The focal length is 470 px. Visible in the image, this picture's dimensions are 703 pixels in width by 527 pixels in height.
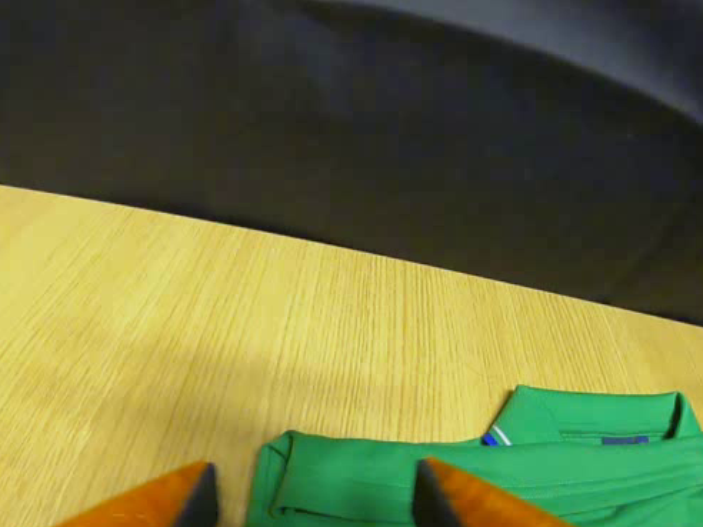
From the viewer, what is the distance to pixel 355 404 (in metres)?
0.206

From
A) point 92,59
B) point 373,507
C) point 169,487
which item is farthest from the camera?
point 92,59

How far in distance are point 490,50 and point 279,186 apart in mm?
155

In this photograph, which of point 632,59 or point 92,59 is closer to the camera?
point 632,59

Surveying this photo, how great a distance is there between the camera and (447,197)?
0.272 meters

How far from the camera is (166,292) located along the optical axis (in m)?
0.239

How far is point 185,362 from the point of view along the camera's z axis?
0.671ft

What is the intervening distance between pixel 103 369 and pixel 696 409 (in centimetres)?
37.9

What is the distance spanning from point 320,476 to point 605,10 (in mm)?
291

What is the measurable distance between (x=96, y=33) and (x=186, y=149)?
0.104 m

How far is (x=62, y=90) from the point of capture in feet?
0.755

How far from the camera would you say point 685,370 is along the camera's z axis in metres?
0.279

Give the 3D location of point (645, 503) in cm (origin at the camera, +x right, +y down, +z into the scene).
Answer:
(15.9, 14.0, 17.3)

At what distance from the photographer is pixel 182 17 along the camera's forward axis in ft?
0.657

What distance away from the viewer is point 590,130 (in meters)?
0.226

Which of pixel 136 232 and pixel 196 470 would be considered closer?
pixel 196 470

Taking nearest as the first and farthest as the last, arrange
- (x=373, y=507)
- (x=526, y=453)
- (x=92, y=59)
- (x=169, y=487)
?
1. (x=169, y=487)
2. (x=373, y=507)
3. (x=526, y=453)
4. (x=92, y=59)

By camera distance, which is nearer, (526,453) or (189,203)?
(526,453)

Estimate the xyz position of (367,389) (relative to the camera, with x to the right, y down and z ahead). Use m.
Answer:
(0.009, 0.069, 0.215)

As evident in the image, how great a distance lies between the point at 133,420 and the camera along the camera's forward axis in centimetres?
17.1

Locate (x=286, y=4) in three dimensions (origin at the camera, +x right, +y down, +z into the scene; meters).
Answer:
(-0.030, -0.150, 0.196)

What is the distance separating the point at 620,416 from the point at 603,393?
0.020 meters

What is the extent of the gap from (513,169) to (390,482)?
7.94 inches
